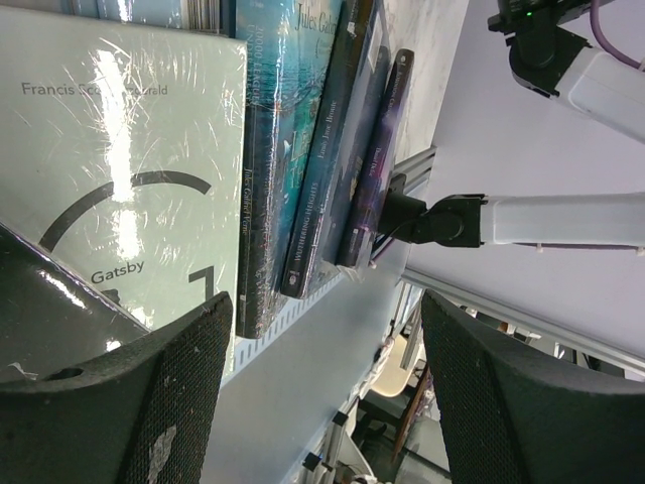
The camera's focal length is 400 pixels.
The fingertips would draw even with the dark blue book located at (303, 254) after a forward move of 88 mm.
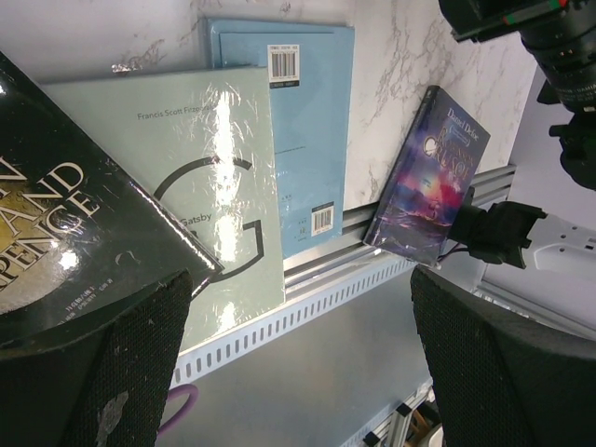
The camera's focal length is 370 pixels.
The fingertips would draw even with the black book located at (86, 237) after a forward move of 51 mm.
